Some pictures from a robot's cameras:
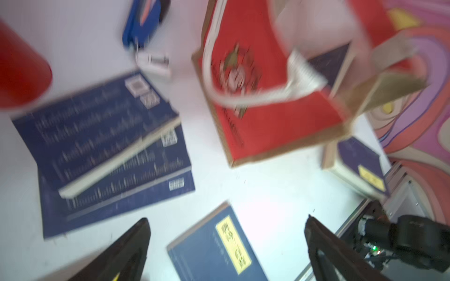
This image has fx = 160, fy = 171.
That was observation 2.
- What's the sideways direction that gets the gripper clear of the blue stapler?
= right
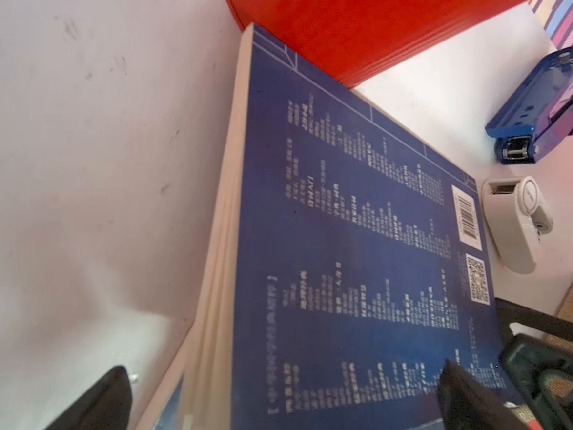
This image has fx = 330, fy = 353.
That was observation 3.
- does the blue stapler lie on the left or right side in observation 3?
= right
